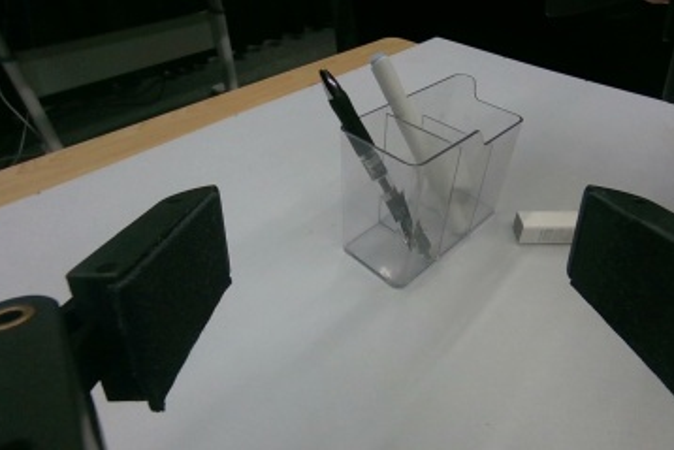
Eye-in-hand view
If you push the holder near (x=445, y=153) toward the centre of the photo, on which side of it are you, left or right?
right
With x growing to the right, is centre_x minus the holder near (x=445, y=153)'s x greater than zero?
no
